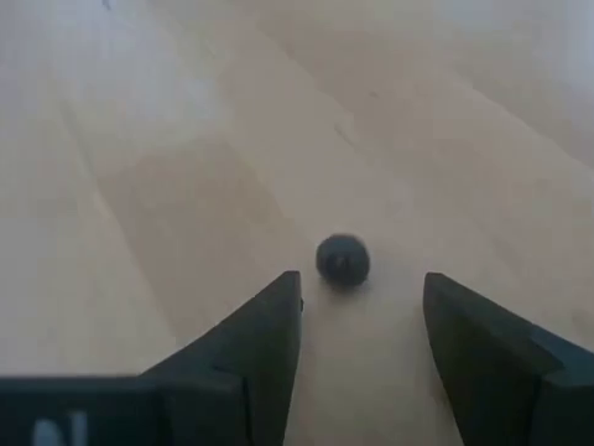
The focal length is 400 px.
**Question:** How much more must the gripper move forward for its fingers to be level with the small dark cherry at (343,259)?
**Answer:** 7 mm

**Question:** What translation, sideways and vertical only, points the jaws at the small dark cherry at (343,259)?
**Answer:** Left: 8 mm / up: 6 mm

